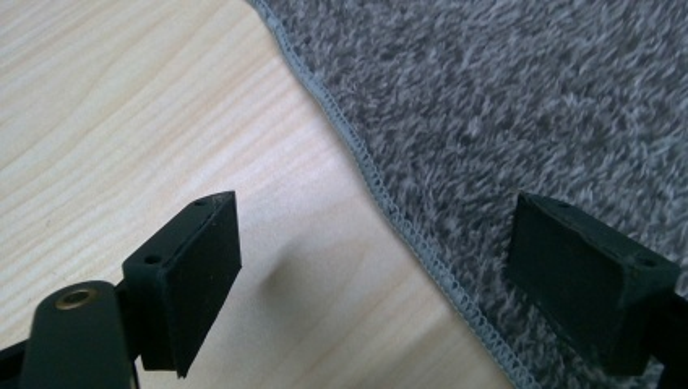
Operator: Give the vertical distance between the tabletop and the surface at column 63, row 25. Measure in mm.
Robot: approximately 0 mm
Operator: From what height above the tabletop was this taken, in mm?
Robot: approximately 110 mm
